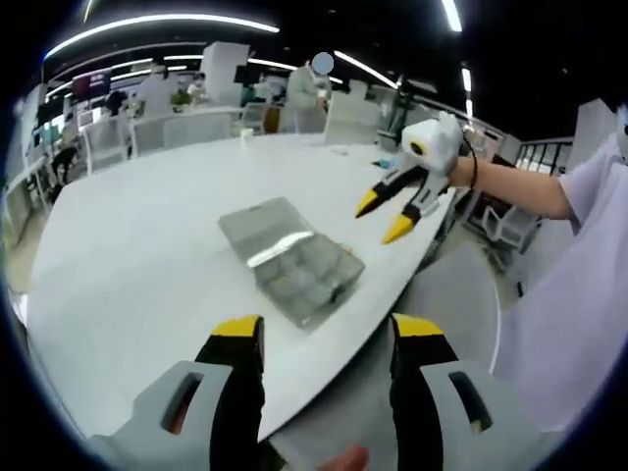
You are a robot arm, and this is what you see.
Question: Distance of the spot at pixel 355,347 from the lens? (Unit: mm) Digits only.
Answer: 277

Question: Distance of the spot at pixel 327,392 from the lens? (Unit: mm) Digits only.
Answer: 223

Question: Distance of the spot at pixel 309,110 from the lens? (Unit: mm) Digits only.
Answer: 1493

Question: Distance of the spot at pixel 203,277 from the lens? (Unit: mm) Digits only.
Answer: 321

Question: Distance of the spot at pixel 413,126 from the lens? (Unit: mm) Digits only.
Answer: 246

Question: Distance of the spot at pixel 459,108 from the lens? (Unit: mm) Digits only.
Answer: 3797

